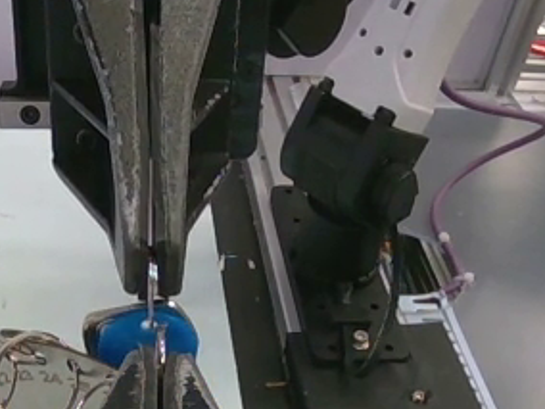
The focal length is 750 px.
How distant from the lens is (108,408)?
4.15 inches

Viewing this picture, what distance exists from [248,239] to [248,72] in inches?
16.50

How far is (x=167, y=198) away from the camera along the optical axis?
0.156 meters

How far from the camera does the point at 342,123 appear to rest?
0.500 metres

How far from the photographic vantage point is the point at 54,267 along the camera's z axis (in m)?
0.560

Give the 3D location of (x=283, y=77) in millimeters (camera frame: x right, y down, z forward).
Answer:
(9, -137, 844)

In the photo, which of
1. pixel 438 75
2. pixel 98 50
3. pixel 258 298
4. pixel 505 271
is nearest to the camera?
pixel 98 50

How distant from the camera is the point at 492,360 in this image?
550mm

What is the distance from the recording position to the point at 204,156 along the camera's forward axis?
213 mm

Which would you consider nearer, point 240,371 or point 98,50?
point 98,50

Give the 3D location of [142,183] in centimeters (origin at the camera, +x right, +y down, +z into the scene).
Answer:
(-2.7, -0.4, 15.7)

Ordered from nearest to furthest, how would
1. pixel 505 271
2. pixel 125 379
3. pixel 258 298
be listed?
pixel 125 379 < pixel 258 298 < pixel 505 271

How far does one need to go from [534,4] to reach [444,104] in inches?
5.14

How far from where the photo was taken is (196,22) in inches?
6.79

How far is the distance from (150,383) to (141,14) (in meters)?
0.090

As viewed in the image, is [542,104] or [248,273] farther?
[542,104]

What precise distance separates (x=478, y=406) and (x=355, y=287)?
12.1 centimetres

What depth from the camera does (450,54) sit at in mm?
492

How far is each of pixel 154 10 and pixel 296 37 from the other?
15.9cm

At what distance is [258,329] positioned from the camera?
55.7 centimetres

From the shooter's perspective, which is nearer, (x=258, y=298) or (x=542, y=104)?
(x=258, y=298)

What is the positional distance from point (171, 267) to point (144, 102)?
0.037 meters

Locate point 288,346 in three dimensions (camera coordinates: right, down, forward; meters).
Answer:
(0.011, 0.101, 0.533)
